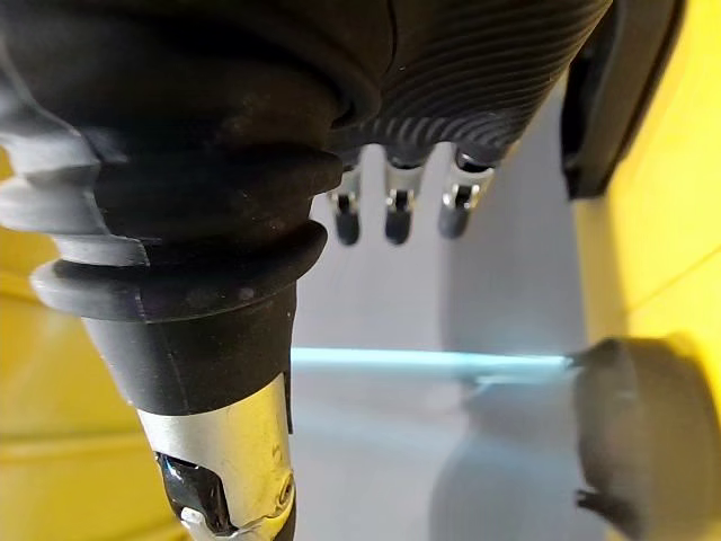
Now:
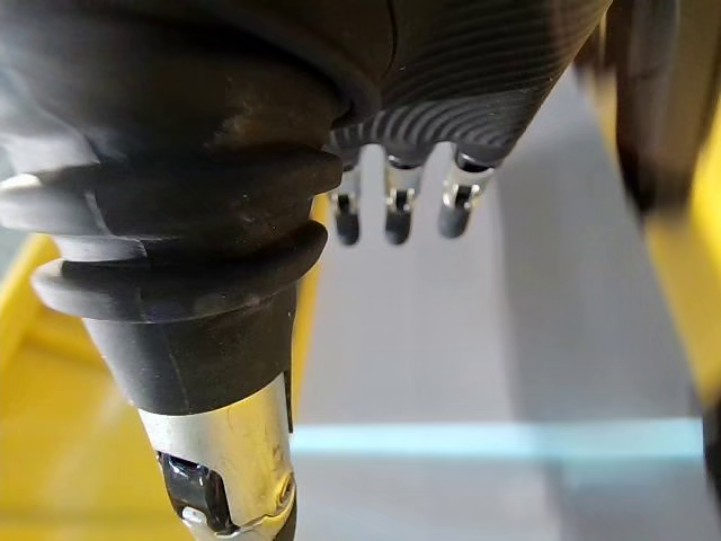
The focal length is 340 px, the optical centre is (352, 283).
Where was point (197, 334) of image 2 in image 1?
on the gripper
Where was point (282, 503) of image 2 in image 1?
on the gripper
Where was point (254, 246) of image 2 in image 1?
on the gripper
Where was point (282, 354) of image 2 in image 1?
on the gripper
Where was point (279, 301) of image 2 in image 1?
on the gripper
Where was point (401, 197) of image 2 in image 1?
on the gripper
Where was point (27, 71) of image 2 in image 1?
on the gripper
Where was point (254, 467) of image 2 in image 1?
on the gripper
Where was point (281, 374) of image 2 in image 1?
on the gripper
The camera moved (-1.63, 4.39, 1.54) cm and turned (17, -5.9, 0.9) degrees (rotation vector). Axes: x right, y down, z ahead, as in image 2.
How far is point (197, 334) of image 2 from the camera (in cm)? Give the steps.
Match in image 1: it moves with the camera, so can't triangulate
Estimated depth ≈ 6.9 cm
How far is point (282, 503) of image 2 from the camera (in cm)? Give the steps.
Match in image 1: it moves with the camera, so can't triangulate
Estimated depth ≈ 11.2 cm
